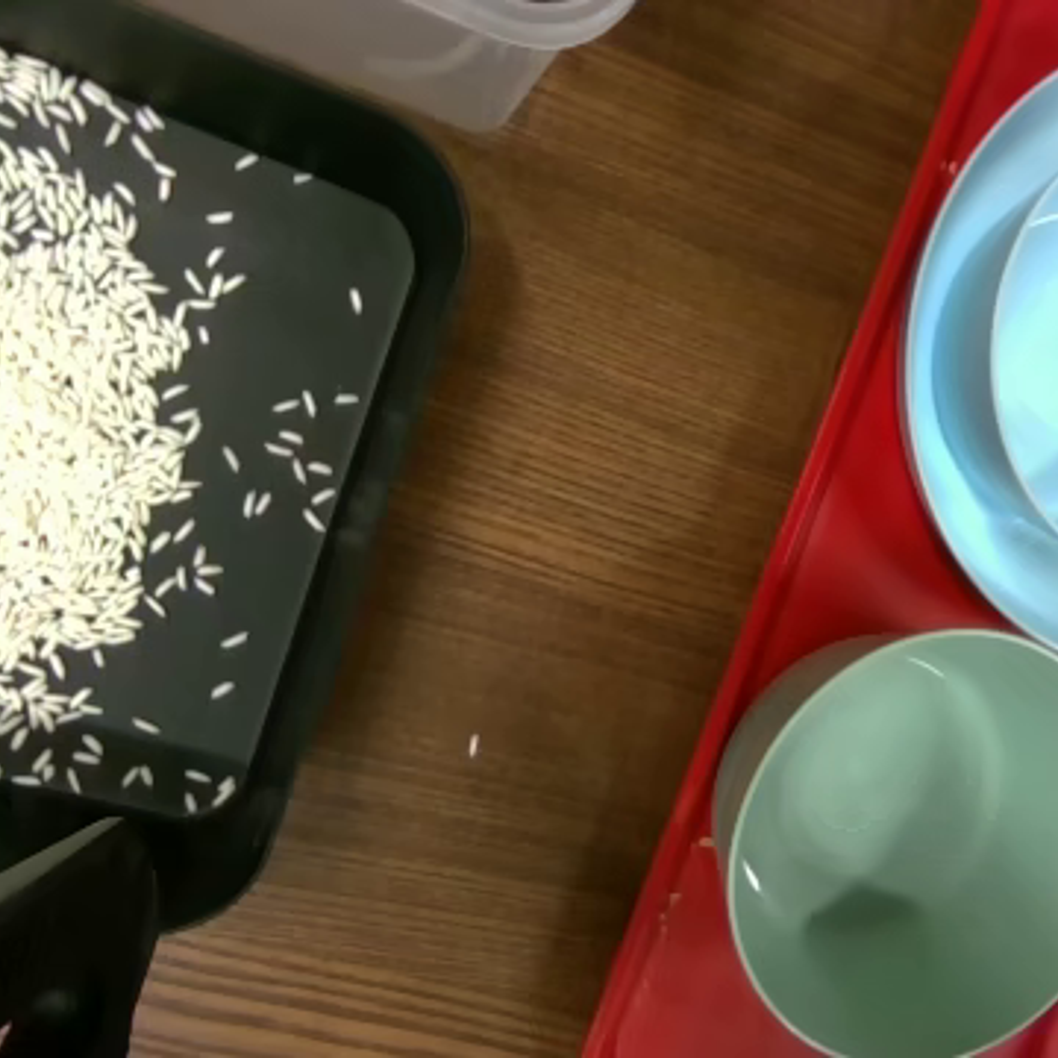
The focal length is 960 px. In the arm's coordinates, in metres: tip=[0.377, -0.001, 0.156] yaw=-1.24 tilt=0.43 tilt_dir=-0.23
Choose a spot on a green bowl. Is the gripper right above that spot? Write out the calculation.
Green bowl: at (927, 765)
Spot straight below the gripper: (470, 600)
Offset right in the picture ≈ 0.139 m
Offset up in the picture ≈ -0.055 m
Picture right, in the arm's axes = (cos(yaw), sin(yaw)) = (cos(-1.24), sin(-1.24)) = (0.325, -0.946)
Picture up, in the arm's axes = (-sin(yaw), cos(yaw)) = (0.946, 0.325)
Move = offset right × picture right + offset up × picture up = 0.139 × (0.325, -0.946) + (-0.055) × (0.946, 0.325) = (-0.007, -0.149) m
Goal = tip + move = (0.377, -0.001) + (-0.007, -0.149) = (0.370, -0.150) m
Distance to move = √((-0.007)² + (-0.149)²) = 0.149 m
Lined up (within 0.02 m)? 0.149 ≥ 0.02, so no
